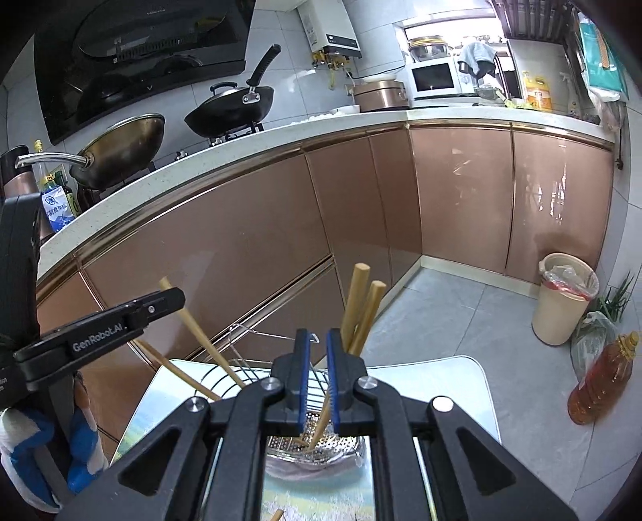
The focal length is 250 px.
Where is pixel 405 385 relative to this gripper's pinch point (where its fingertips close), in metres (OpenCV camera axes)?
(0.120, 0.122, 0.167)

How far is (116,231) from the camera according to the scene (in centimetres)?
32.9

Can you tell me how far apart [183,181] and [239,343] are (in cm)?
39.5

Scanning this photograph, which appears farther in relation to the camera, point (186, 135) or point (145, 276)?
point (186, 135)

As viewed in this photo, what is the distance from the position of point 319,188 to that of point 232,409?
628mm

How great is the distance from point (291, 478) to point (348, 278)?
66.1cm

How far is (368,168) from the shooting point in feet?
2.476

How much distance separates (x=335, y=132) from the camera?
623mm

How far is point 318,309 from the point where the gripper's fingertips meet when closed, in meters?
0.617

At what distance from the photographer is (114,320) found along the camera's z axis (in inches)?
3.65

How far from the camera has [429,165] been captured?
907 mm

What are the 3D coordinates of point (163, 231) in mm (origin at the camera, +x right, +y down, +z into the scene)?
(-291, -74, 396)

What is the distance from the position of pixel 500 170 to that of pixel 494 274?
0.482 m

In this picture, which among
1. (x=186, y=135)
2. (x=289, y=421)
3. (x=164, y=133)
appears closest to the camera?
(x=289, y=421)

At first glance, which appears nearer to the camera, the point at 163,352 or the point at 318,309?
the point at 163,352

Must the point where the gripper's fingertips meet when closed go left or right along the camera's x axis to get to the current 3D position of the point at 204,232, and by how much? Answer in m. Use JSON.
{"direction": "left", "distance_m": 0.230}

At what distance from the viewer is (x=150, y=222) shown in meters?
0.374

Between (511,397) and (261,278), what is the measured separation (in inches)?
34.08

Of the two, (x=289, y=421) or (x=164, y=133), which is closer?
(x=289, y=421)

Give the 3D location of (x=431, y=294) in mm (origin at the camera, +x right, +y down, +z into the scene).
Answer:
(532, 116, 1069)

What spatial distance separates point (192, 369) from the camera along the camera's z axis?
40.5 cm

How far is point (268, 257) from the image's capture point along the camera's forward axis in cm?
58.0

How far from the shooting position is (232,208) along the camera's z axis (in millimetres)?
485

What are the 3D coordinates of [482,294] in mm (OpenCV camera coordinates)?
(765, 113, 958)

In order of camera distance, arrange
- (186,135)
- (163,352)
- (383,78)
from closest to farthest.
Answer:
(163,352) < (186,135) < (383,78)

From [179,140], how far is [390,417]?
43.31 inches

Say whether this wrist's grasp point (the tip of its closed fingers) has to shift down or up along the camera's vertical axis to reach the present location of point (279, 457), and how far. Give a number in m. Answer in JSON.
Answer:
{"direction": "down", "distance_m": 0.143}
